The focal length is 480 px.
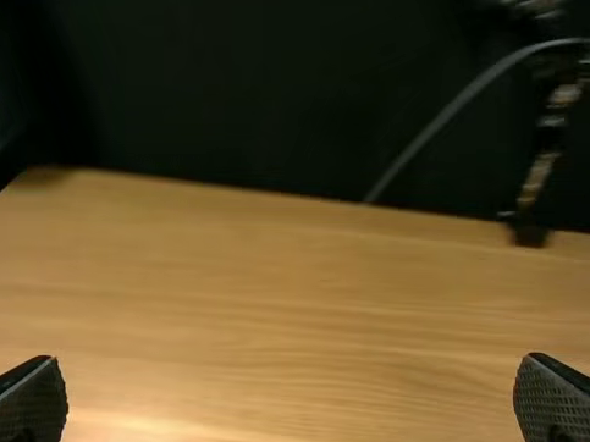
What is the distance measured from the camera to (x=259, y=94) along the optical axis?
0.672m

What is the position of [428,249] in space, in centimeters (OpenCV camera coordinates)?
(16.6, 3.6, 60.1)

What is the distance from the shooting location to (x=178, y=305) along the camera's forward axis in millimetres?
485

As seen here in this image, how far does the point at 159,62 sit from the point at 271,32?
0.158 metres

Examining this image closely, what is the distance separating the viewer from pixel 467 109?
666 millimetres

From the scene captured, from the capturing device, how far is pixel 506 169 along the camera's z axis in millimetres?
710

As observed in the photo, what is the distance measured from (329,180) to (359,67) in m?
0.176

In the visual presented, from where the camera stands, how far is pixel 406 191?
2.430 ft

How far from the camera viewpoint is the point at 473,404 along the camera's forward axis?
43.1 centimetres

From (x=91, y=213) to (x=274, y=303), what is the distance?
0.266m

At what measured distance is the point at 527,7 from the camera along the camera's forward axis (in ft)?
2.025

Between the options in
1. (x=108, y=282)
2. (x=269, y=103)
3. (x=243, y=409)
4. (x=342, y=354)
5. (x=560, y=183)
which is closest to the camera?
(x=243, y=409)

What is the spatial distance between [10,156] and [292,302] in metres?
0.445

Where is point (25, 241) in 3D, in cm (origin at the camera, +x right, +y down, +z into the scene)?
(-30.9, 2.3, 53.7)

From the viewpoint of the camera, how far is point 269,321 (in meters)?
0.482

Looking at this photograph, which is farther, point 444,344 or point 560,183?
point 560,183

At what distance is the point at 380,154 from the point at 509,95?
0.193m

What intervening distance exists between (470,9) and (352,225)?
1.048 ft

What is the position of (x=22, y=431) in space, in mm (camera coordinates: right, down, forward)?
(-40, 31, 68)

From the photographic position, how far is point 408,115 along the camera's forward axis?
0.697 metres

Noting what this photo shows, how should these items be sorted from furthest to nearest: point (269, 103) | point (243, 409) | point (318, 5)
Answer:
1. point (269, 103)
2. point (318, 5)
3. point (243, 409)

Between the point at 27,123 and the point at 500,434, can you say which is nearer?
the point at 500,434

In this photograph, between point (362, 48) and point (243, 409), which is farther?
point (362, 48)
